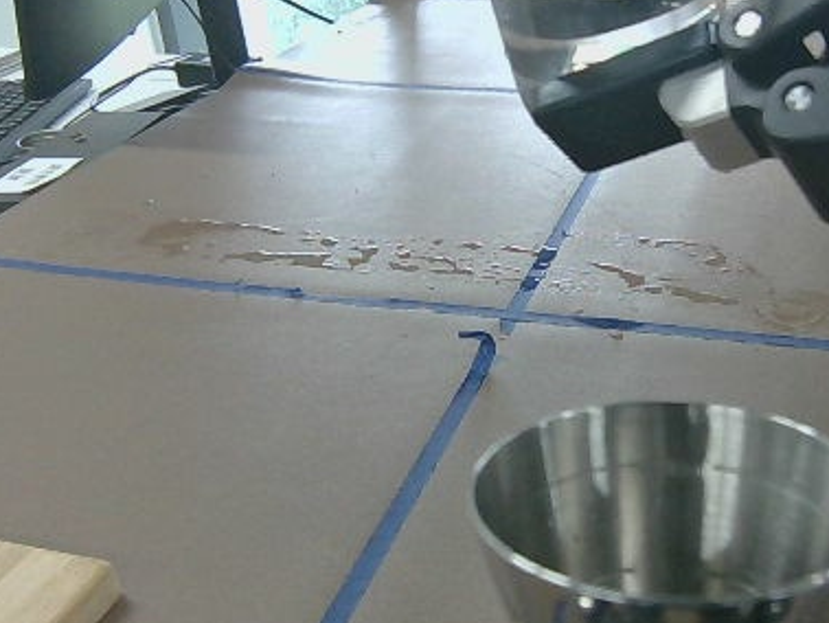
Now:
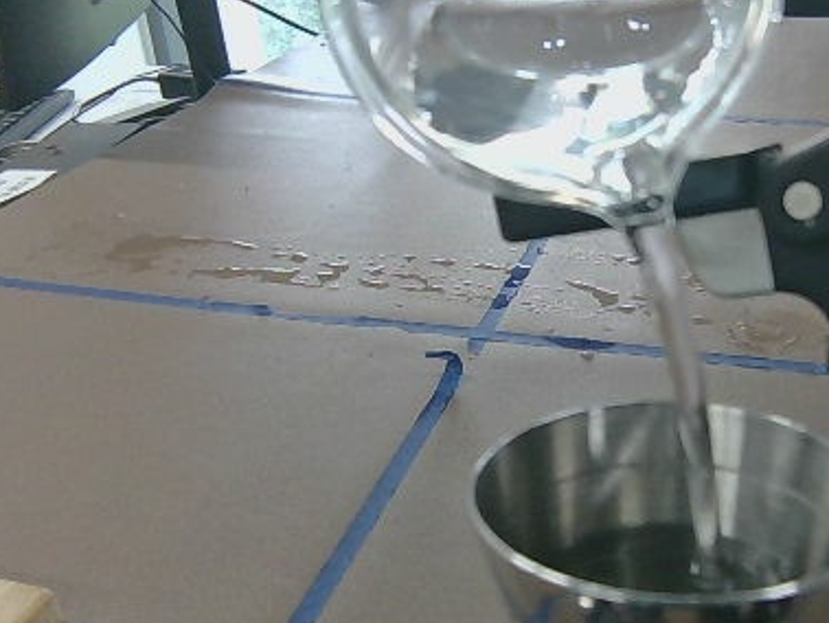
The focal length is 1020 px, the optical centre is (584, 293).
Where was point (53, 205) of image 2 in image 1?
[83, 191]
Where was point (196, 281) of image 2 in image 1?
[229, 265]
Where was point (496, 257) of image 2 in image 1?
[522, 240]
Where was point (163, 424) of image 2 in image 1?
[205, 404]
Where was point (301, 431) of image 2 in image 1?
[341, 409]
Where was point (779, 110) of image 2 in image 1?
hidden
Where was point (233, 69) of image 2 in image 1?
[251, 56]
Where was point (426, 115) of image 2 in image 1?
moved
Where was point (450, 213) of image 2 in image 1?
[475, 198]
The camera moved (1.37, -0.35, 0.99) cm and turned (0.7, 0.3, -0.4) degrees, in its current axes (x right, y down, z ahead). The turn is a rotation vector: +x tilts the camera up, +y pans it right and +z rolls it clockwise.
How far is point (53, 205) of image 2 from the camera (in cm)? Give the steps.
Match in image 1: (83, 191)
Lens distortion: small
With the camera's turn undone = (83, 191) rotated by (-0.7, -0.3, 0.4) degrees = (78, 200)
Parallax in x = 78 - 53 = 25 px
Pixels from centre = 78 - 584 = -506 px
Depth = (focal length · move right - pixels from centre · move ahead) / parallax = (1020 · 1.37 - (-506) · 0.99) / 25 = (1397.4 - (-500.94)) / 25 = 1898.34 / 25 = 75.9 cm
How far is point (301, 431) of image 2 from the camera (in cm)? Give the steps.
Match in image 1: (341, 409)
Lens distortion: small
With the camera's turn undone = (341, 409) rotated by (-0.7, -0.3, 0.4) degrees = (334, 420)
Parallax in x = 334 - 301 = 33 px
Pixels from centre = 334 - 584 = -250 px
Depth = (focal length · move right - pixels from centre · move ahead) / parallax = (1020 · 1.37 - (-250) · 0.99) / 33 = (1397.4 - (-247.5)) / 33 = 1644.9 / 33 = 49.8 cm
